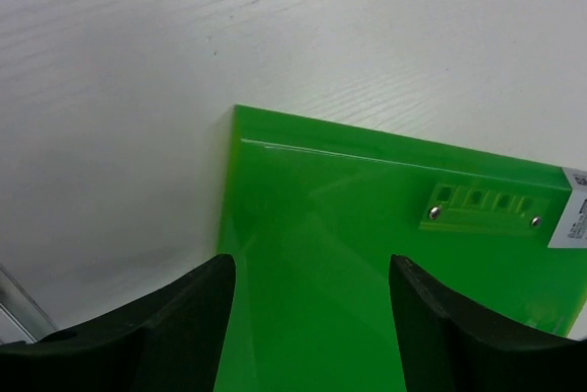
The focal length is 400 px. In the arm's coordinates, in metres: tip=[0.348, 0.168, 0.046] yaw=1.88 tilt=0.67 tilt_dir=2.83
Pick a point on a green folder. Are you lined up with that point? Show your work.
Green folder: at (333, 190)
Spot straight below the gripper: (282, 234)
Error right in the image ≈ 0.024 m
Error up in the image ≈ 0.017 m
Image right, in the arm's axes = (cos(yaw), sin(yaw)) = (cos(1.88), sin(1.88)) = (-0.304, 0.953)
Image up, in the arm's axes = (-sin(yaw), cos(yaw)) = (-0.953, -0.304)
Move = error right × image right + error up × image up = 0.024 × (-0.304, 0.953) + 0.017 × (-0.953, -0.304) = (-0.023, 0.018) m
Goal = tip + move = (0.348, 0.168) + (-0.023, 0.018) = (0.325, 0.186) m
Distance to move = √((-0.023)² + 0.018²) = 0.029 m
Lined up (within 0.02 m)? 0.029 ≥ 0.02, so no
